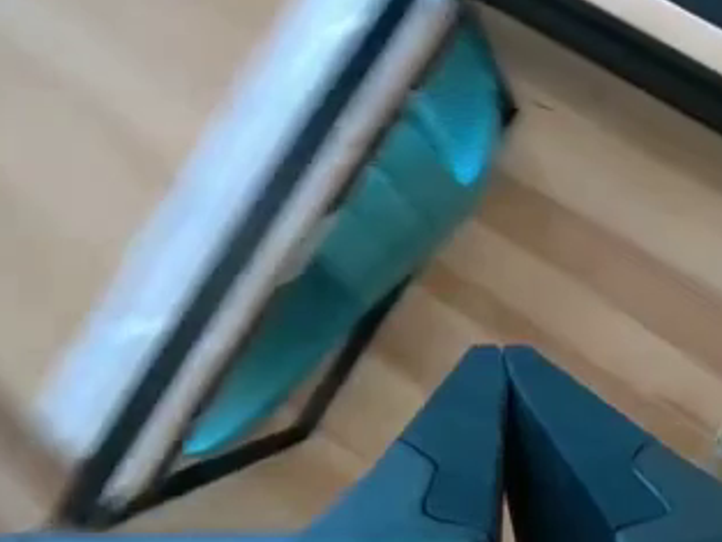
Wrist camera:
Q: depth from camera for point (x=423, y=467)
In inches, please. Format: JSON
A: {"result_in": 3}
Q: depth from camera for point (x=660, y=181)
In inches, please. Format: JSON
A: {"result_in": 14}
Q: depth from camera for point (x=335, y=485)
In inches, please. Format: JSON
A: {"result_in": 15}
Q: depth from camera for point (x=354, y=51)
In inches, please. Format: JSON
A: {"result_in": 9}
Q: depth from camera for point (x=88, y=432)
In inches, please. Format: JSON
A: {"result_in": 10}
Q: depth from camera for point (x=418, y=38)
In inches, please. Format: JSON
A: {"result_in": 9}
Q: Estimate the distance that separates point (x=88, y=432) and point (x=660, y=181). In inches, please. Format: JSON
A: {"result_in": 10}
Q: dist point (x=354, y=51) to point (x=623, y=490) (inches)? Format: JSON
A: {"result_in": 7}
